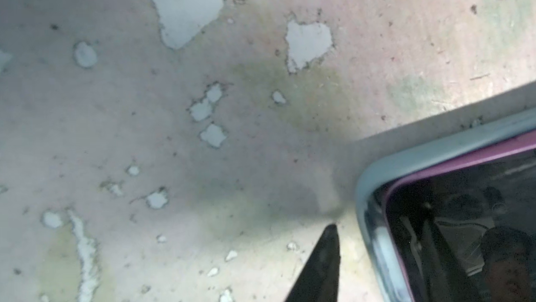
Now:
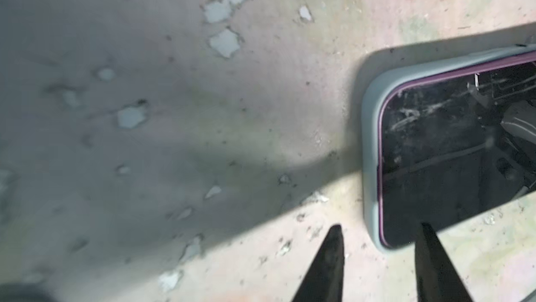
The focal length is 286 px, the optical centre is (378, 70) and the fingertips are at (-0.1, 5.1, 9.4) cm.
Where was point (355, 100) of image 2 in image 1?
[351, 173]
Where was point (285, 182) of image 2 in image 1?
[293, 249]
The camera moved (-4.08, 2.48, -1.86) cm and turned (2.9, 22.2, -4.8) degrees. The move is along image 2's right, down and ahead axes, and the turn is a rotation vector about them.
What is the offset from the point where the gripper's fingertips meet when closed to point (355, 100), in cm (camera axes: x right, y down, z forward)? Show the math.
Match in image 1: (351, 173)
Lens distortion: small
Without the rotation = (351, 173) rotated by (-2.9, -22.2, 4.8) degrees = (215, 197)
Parallax in x = 215 - 355 = -140 px
Pixels from centre = 215 - 378 = -163 px
Depth = (focal length * move right - pixels from centre * move ahead) / parallax = (286 * (-4.08) - (-163) * (-1.86)) / (-140) = (-1166.88 - 303.18) / (-140) = -1470.06 / (-140) = 10.5 cm
Right of the camera = (x - centre x) * depth / focal length = (355 - 378) * 10.5 / 286 = -0.8 cm
Down from the camera = (y - centre y) * depth / focal length = (100 - 70) * 10.5 / 286 = 1.1 cm
Offset = (right, down, depth) - fingertips = (-0.8, 1.1, 10.5) - (-0.1, 5.1, 9.4) = (-0.7, -4.0, 1.1) cm
Between the fingers? no
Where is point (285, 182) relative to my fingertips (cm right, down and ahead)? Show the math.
Match in image 1: (293, 249)
Lens distortion: small
Without the rotation = (293, 249) rotated by (-2.9, -22.2, 4.8) degrees = (119, 303)
Parallax in x = 119 - 285 = -166 px
Pixels from centre = 119 - 378 = -259 px
Depth = (focal length * move right - pixels from centre * move ahead) / parallax = (286 * (-4.08) - (-259) * (-1.86)) / (-166) = (-1166.88 - 481.74) / (-166) = -1648.62 / (-166) = 9.9 cm
Right of the camera: about -3.2 cm
Down from the camera: about 3.6 cm
Offset = (right, down, depth) - fingertips = (-3.2, 3.6, 9.9) - (-0.1, 5.1, 9.4) = (-3.1, -1.5, 0.5) cm
Between the fingers? maybe
